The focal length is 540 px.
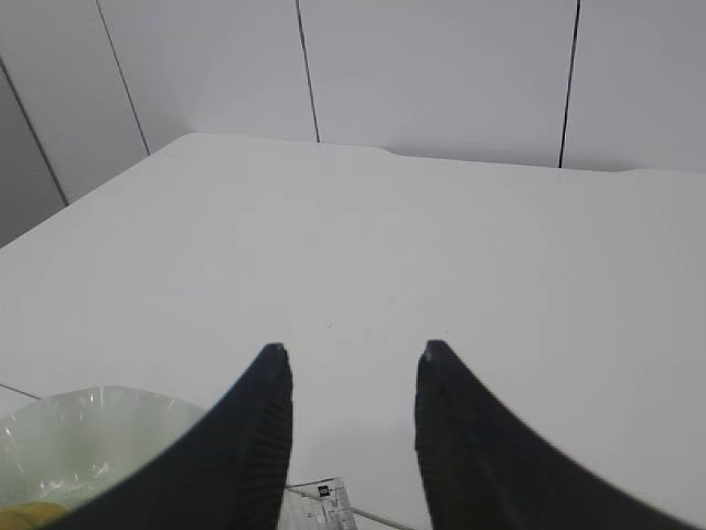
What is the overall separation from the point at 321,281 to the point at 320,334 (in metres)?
0.089

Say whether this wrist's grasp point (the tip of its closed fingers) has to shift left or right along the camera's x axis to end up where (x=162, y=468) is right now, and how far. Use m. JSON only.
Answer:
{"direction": "left", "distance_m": 0.024}

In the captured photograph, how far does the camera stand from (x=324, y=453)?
1.412 ft

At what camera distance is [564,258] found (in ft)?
2.001

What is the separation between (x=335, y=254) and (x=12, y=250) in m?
0.465

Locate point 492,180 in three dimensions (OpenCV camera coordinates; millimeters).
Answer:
(198, -91, 783)

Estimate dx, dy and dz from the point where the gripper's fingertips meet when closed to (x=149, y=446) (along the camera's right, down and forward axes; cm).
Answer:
(-15.7, 13.0, 29.8)

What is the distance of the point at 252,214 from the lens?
775 millimetres

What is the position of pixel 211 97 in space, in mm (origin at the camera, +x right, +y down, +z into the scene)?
(-269, -273, 1017)

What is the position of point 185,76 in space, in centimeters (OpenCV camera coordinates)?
(-31.5, -31.0, 101.2)

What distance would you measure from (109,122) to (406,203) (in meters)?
0.760

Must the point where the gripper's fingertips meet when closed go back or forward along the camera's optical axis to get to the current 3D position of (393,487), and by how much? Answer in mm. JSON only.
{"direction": "forward", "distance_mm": 279}

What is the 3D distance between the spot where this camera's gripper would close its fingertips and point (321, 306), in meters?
0.467

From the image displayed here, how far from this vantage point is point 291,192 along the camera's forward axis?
2.686 feet

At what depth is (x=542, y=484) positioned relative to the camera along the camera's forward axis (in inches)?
2.66

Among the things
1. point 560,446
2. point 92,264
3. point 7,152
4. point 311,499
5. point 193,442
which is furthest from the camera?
point 7,152

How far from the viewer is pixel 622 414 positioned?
0.431 m

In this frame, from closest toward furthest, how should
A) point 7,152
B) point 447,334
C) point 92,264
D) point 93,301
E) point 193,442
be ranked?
point 193,442
point 447,334
point 93,301
point 92,264
point 7,152

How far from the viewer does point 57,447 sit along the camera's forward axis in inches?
16.67

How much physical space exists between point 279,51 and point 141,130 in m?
0.417

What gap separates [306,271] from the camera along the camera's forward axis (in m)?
0.643

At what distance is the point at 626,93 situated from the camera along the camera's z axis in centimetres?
72.0

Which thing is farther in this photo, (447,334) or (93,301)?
(93,301)

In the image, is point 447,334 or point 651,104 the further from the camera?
point 651,104

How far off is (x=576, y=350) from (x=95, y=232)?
25.48 inches

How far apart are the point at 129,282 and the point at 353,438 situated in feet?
1.212

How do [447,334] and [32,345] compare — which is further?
[32,345]
